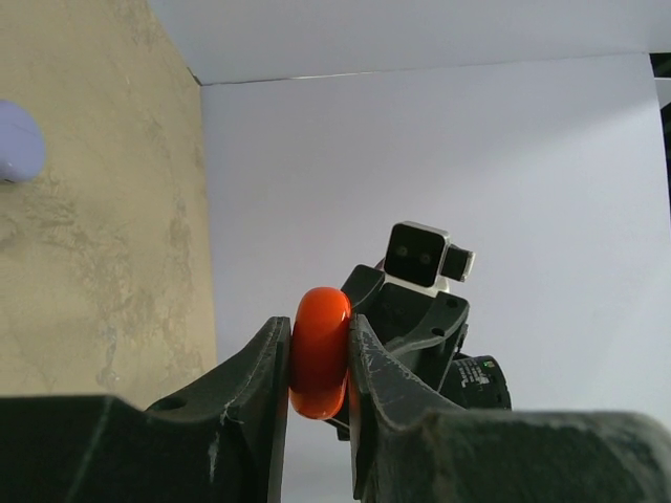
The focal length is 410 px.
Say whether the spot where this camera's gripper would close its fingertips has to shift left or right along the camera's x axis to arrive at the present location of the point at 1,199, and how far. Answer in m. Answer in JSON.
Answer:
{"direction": "left", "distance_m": 0.206}

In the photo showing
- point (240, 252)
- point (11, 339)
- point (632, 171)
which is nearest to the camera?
point (11, 339)

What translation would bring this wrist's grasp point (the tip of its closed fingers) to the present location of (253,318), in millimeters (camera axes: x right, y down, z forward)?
(-152, 90, 595)

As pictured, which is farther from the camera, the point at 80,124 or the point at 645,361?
the point at 645,361

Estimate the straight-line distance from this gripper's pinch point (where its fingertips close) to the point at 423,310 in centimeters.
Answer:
13.7

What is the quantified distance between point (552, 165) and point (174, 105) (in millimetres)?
700

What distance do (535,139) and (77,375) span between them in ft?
2.756

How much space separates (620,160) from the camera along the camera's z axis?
81.7cm

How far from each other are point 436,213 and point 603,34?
453mm

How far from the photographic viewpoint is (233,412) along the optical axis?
6.5cm

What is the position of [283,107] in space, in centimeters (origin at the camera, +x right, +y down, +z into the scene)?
(-11.2, -28.8, 79.4)

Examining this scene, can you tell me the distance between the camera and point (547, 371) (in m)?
0.764

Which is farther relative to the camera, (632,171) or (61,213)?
(632,171)

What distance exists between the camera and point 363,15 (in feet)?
2.101

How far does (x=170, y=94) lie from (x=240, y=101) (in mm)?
218

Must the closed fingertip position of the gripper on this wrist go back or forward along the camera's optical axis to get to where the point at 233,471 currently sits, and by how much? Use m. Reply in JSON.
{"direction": "back", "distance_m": 0.087}

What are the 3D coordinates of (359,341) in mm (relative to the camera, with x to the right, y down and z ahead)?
(5, 24, 116)

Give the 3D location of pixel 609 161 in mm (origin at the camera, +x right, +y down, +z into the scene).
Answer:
(543, -188, 815)

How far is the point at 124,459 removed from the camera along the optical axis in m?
0.036

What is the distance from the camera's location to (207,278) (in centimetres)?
69.7

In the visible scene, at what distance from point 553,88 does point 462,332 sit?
770 millimetres

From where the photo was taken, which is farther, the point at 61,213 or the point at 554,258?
the point at 554,258

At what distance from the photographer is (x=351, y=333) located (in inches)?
4.97

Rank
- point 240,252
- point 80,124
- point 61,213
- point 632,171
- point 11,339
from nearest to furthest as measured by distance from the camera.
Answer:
point 11,339 < point 61,213 < point 80,124 < point 240,252 < point 632,171

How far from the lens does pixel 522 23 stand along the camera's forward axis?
2.285 ft

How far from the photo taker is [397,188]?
0.786 metres

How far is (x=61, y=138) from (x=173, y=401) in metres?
0.340
